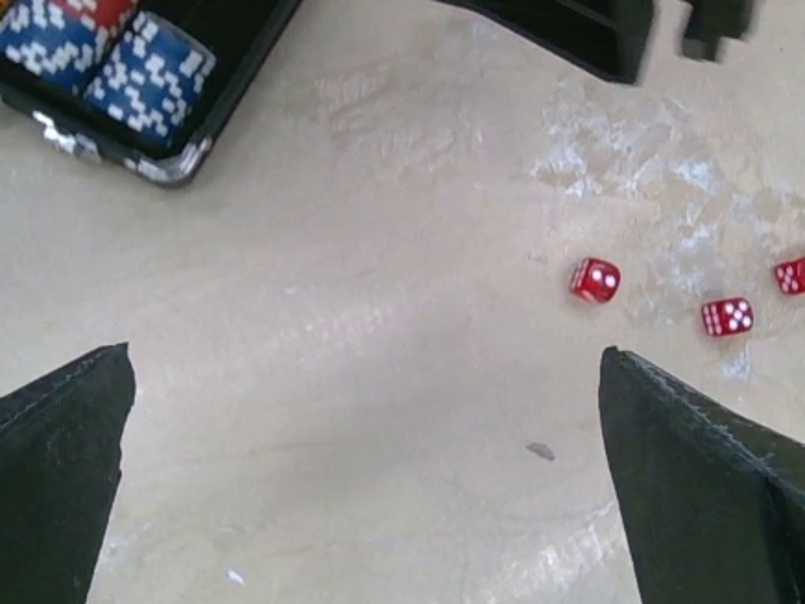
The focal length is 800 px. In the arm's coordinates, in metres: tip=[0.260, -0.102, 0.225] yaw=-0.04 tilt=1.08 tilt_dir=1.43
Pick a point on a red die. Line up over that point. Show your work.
Red die: pixel (593, 285)
Spot straight below the gripper: (292, 393)
Error right in the picture ≈ 0.139 m
Error up in the picture ≈ 0.051 m
Picture right, in the arm's axes = (cos(yaw), sin(yaw)) = (cos(-0.04), sin(-0.04)) = (0.999, -0.040)
Picture up, in the arm's axes = (-sin(yaw), cos(yaw)) = (0.040, 0.999)
Move = error right × picture right + error up × picture up = 0.139 × (0.999, -0.040) + 0.051 × (0.040, 0.999) = (0.141, 0.045) m
New position = tip + move = (0.260, -0.102) + (0.141, 0.045) = (0.401, -0.057) m
Distance to move = √(0.141² + 0.045²) = 0.148 m
Lined up before the move (within 0.02 m)? 0.148 ≥ 0.02, so no
